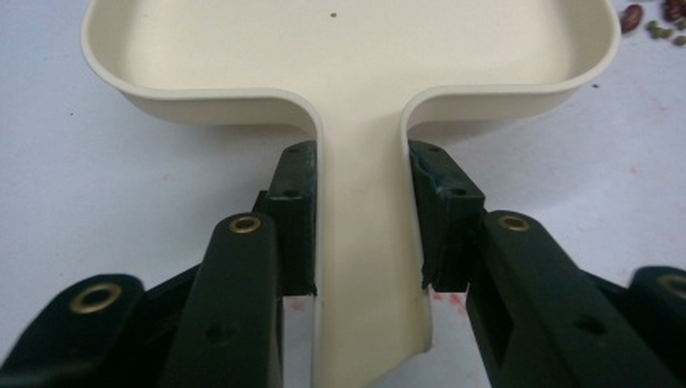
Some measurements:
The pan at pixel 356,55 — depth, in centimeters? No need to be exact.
approximately 12 centimeters
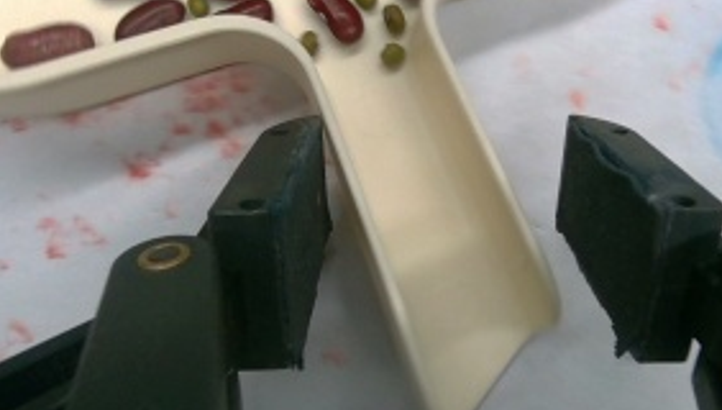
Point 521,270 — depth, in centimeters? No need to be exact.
approximately 11 centimeters
